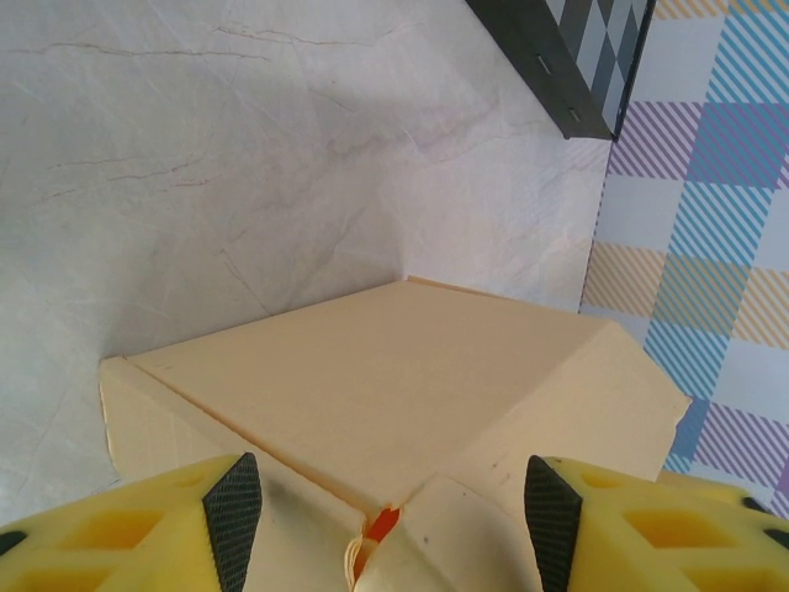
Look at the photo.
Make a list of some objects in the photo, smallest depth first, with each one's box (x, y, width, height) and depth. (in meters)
1. beige cardboard box: [100, 280, 588, 311]; 0.124 m
2. black checkered box: [467, 0, 186, 139]; 0.282 m

